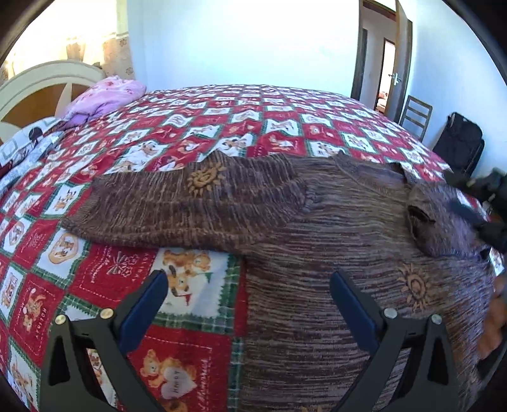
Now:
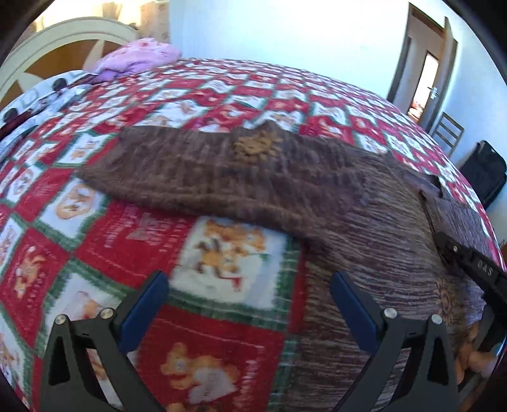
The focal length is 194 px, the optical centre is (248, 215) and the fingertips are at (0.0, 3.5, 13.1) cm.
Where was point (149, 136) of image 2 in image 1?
[117, 183]
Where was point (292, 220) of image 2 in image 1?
[231, 241]
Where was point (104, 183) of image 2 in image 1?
[84, 230]
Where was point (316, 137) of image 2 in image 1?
[263, 156]
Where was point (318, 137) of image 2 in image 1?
[266, 155]
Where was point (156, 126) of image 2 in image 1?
[122, 172]
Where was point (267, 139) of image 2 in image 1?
[213, 170]
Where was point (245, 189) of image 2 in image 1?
[194, 220]
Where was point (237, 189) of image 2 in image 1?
[187, 222]
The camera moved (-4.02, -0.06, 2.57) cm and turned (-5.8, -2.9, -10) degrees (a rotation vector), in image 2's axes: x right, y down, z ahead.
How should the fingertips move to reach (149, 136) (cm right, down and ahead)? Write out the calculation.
Match in image 1: (117, 183)
Lens distortion: too large to triangulate
Estimated depth ≈ 21.3 cm
Right of the camera ≈ -12.8 cm
Down from the camera ≈ -10.3 cm
Offset = (right, down, depth) - fingertips = (-12.8, -10.3, 21.3) - (0.0, 3.5, 13.1) = (-12.8, -13.8, 8.2) cm
Between the fingers? no
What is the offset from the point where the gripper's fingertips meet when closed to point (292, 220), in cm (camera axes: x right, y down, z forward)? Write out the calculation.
Match in image 1: (231, 241)
Lens distortion: small
With the camera's turn undone = (231, 241) rotated by (5.8, 2.9, 10) degrees = (238, 219)
Shift in x = 238 - 292 = -54 px
Pixels from centre = 238 - 248 = -10 px
Depth = (focal length · move right - pixels from centre · move ahead) / shift = (194 · (-4.02) - (-10) · 2.57) / (-54) = (-779.88 - (-25.7)) / (-54) = -754.18 / (-54) = 14.0 cm
Right of the camera = (x - centre x) · depth / focal length = (292 - 248) · 14.0 / 194 = 3.2 cm
Down from the camera = (y - centre y) · depth / focal length = (220 - 215) · 14.0 / 194 = 0.4 cm
Offset = (right, down, depth) - fingertips = (3.2, 0.4, 14.0) - (0.0, 3.5, 13.1) = (3.2, -3.1, 0.9) cm
Between the fingers? no
